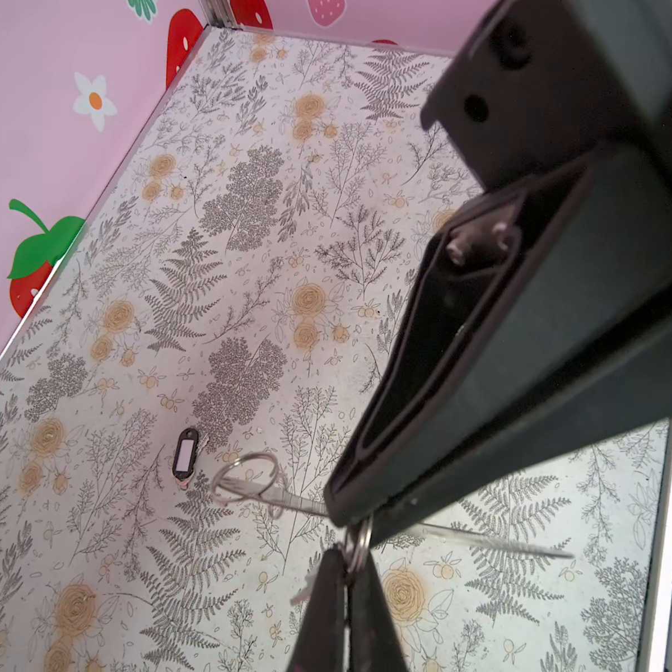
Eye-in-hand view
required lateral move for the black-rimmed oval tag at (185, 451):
left
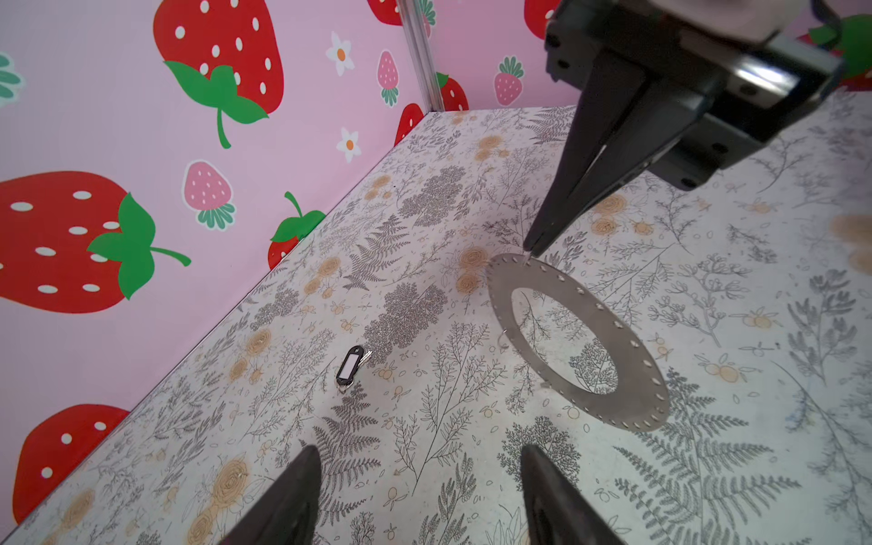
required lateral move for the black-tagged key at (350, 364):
left
